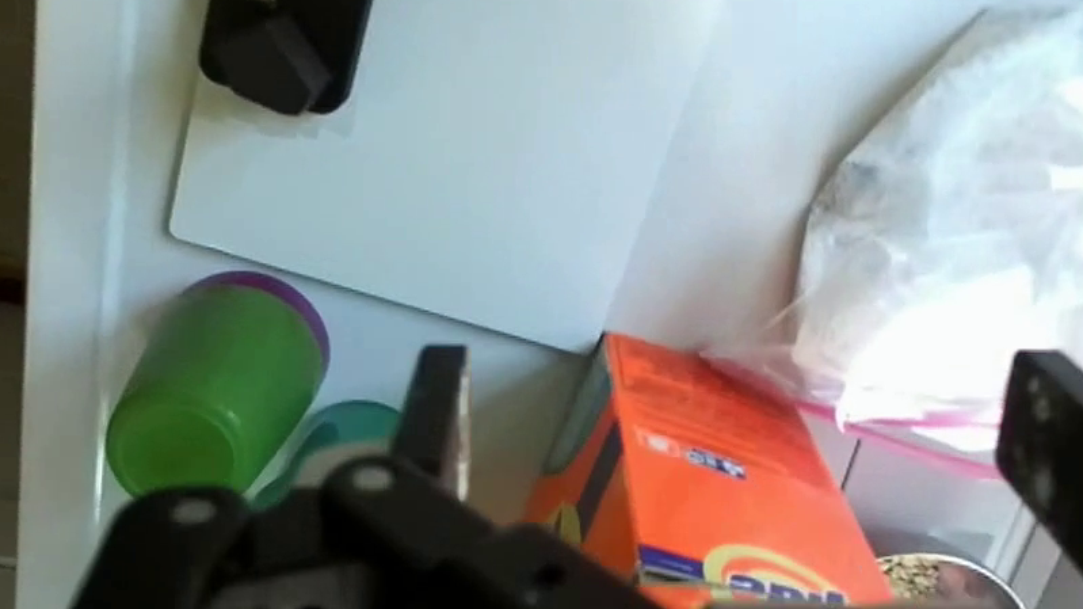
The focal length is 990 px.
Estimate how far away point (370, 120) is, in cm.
42.8
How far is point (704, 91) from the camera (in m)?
0.428
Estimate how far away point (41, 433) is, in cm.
48.1
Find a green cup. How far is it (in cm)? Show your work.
Location: (214, 403)
Edges: (143, 355), (291, 430)
Span in the image = √((291 - 143)² + (430 - 355)²) = 166 px
Actual span ≈ 6.6 cm
Depth = focal length × actual span / span in the image = 990 × 6.6 / 166 = 39.4 cm
